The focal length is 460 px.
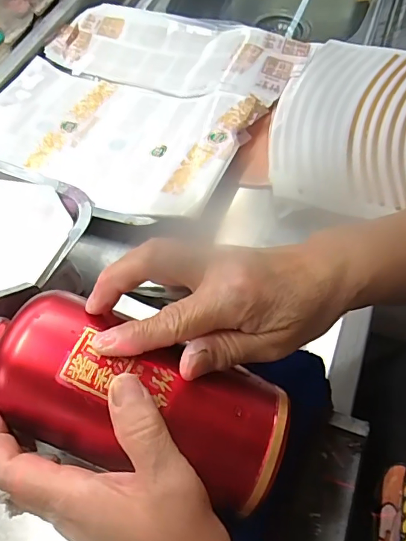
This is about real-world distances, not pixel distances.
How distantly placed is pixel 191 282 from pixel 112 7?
1.803 ft

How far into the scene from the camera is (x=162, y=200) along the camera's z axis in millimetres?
445

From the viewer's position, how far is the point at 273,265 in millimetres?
261

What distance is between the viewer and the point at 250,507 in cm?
24.7

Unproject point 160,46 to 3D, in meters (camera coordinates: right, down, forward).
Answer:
(-0.057, -0.300, 0.612)

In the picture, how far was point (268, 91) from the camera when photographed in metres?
0.535

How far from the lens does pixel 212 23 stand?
0.613m

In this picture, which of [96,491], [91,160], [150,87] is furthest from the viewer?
[150,87]

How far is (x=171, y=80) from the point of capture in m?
0.573

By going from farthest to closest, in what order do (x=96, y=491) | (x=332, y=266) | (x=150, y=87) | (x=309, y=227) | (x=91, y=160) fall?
(x=150, y=87), (x=91, y=160), (x=309, y=227), (x=332, y=266), (x=96, y=491)

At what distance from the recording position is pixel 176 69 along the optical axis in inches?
23.15

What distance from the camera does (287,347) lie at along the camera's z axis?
25.6 centimetres

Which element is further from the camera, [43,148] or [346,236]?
[43,148]

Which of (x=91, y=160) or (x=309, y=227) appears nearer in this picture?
(x=309, y=227)

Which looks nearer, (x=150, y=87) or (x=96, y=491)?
(x=96, y=491)

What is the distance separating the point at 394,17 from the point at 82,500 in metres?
0.693

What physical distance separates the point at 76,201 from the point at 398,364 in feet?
0.998

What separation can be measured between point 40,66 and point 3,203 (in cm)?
25.2

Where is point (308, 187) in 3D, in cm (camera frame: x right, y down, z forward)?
(10.1, -8.1, 45.1)

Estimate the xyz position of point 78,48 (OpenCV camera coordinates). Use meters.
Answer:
(-0.170, -0.301, 0.616)

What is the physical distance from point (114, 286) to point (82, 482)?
0.097 m

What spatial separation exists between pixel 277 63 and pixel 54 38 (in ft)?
0.979

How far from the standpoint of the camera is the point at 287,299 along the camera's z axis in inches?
9.79
